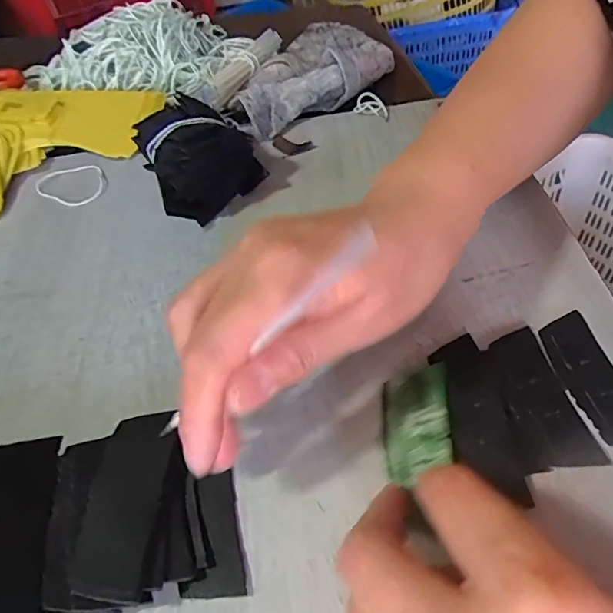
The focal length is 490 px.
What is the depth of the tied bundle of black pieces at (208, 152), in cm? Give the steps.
Edges: (144, 118), (217, 215)
Real span ≈ 8.5 cm
Span in pixels = √((217 − 144)² + (215 − 118)²) = 121 px
Distance from the camera = focal length × real span / span in pixels = 490 × 8.5 / 121 = 34.4 cm
